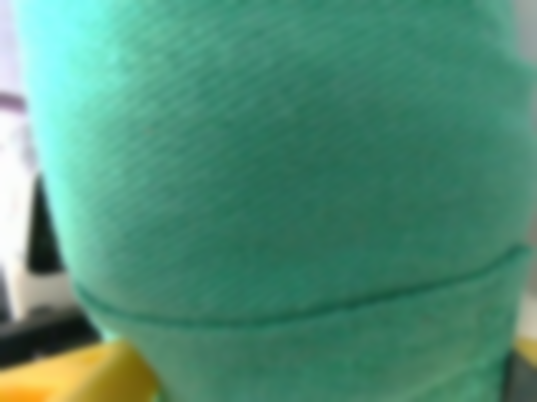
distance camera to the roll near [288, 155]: 6.0cm
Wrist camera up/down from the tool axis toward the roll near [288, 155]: up
